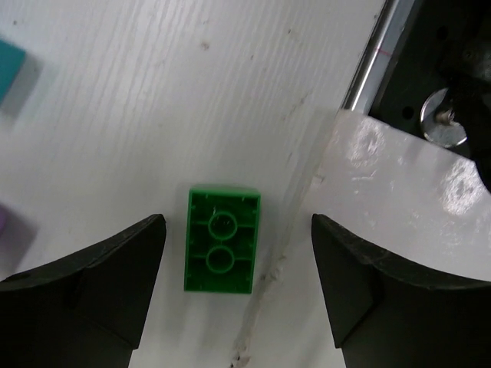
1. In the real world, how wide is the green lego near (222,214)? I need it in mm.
Just about 32 mm.
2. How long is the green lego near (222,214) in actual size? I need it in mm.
Maybe 48 mm.
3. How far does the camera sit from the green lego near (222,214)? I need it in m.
Depth: 0.135 m.
